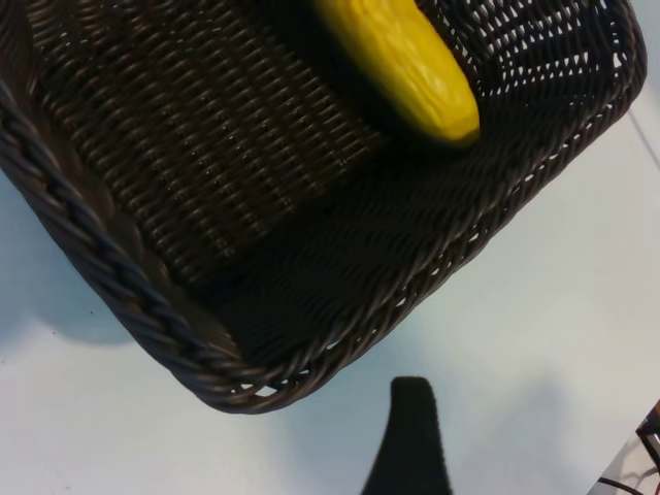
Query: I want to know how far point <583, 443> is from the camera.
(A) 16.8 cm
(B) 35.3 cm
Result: B
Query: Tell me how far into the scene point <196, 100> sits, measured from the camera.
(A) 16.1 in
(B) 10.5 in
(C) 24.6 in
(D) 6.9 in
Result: B
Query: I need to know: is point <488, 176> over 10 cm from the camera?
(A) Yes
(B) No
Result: A
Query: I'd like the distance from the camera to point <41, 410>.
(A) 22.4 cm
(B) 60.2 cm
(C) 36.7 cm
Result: A
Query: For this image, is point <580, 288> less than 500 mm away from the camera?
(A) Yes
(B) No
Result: A
